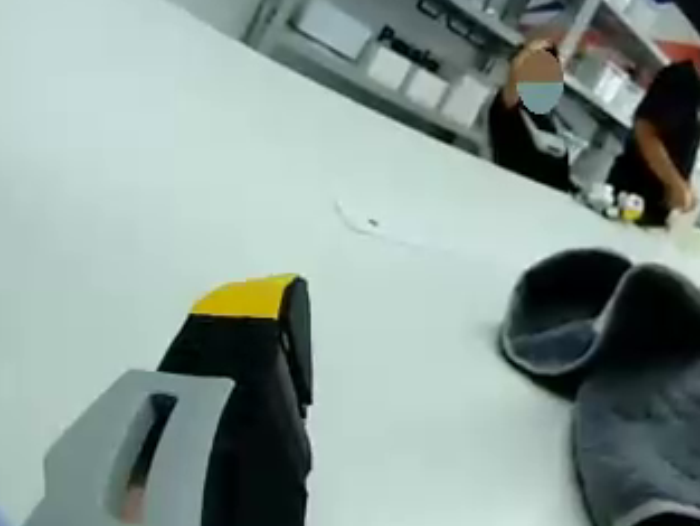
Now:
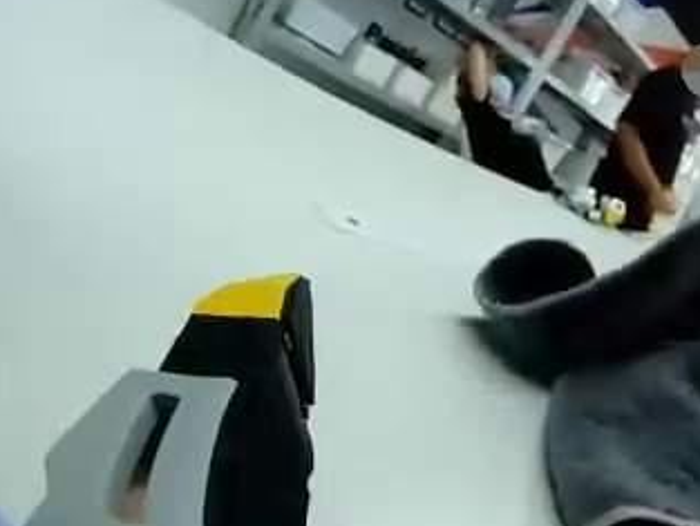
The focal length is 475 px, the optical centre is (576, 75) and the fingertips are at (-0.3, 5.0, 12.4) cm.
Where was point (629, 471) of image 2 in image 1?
[658, 466]
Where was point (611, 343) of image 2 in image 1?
[639, 342]
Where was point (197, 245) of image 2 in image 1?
[202, 246]
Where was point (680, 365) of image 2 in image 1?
out of view
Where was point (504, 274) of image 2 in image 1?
[536, 279]
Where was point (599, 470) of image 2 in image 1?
[628, 467]
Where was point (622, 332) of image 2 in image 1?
[649, 331]
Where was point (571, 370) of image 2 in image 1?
[598, 368]
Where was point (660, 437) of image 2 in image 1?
[689, 433]
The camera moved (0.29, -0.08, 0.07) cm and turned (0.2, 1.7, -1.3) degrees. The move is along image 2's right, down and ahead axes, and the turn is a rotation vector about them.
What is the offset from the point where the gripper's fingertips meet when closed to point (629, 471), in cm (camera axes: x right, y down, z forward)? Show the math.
Same point in image 1: (658, 466)
Lens distortion: too large to triangulate
Depth by eye ≈ 17.1 cm
Right of the camera ≈ 2.6 cm
Down from the camera ≈ 19.3 cm
From the fingertips = (right, down, depth) - fingertips = (2.6, 19.3, 17.1) - (-0.3, 5.0, 12.4) = (2.9, 14.3, 4.7) cm
If I closed now, would that point be between the fingertips? no
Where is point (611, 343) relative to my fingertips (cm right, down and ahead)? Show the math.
Same point in image 1: (639, 342)
Lens distortion: too large to triangulate
Depth by eye ≈ 28.0 cm
Right of the camera ≈ 2.4 cm
Down from the camera ≈ 17.8 cm
From the fingertips = (right, down, depth) - fingertips = (2.4, 17.8, 28.0) - (-0.3, 5.0, 12.4) = (2.7, 12.8, 15.6) cm
If I closed now, would that point be between the fingertips? no
